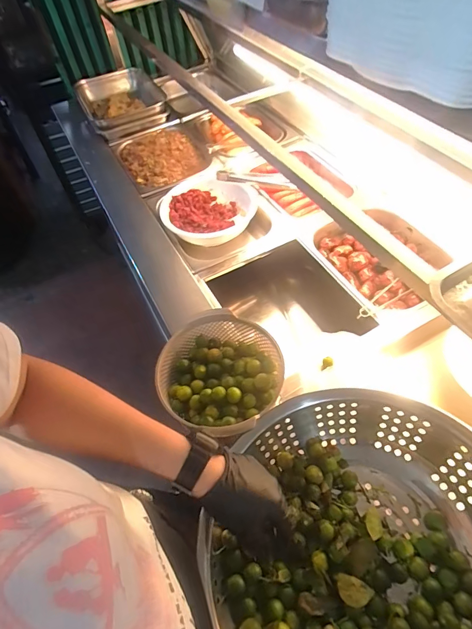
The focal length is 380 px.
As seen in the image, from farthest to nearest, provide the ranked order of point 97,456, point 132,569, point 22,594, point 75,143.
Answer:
1. point 75,143
2. point 97,456
3. point 132,569
4. point 22,594

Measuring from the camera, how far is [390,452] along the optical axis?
0.541 metres

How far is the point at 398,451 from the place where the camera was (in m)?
0.537

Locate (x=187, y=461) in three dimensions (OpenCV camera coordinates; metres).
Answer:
(-0.049, 0.151, 0.388)

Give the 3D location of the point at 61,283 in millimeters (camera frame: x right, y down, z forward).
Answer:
(-943, -169, 2043)

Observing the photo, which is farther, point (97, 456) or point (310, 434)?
point (310, 434)

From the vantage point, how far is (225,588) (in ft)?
1.462

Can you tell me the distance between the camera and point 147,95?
1382 millimetres

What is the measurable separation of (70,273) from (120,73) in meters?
1.020

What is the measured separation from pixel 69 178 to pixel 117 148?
3.182 feet

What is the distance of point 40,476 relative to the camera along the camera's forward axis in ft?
0.762

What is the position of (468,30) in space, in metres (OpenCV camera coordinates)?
(0.159, -0.194, 0.258)

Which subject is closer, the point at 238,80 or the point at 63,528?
the point at 63,528

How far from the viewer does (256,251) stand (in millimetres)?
893

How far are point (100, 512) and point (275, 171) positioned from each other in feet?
3.201

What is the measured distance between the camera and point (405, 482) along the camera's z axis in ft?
1.740

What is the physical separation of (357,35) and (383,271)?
1.918 ft

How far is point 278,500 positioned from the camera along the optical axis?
0.399m

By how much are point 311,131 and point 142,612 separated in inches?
51.85

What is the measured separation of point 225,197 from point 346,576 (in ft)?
2.899

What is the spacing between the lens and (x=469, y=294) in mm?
438

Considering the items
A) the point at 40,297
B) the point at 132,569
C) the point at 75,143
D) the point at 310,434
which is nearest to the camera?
the point at 132,569

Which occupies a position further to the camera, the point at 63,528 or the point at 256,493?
the point at 256,493
